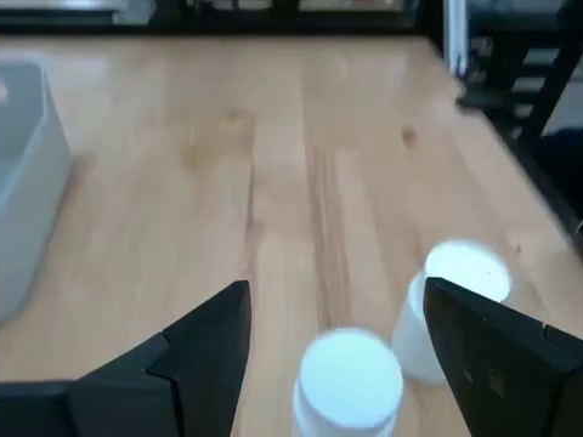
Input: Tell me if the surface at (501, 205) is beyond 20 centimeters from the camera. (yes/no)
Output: yes
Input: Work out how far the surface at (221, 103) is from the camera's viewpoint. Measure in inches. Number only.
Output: 16.2
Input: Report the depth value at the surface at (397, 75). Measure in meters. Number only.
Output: 0.460
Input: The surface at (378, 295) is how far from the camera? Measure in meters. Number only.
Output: 0.243
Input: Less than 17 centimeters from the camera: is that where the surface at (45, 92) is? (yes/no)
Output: no
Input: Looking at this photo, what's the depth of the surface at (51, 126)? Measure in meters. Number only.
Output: 0.294
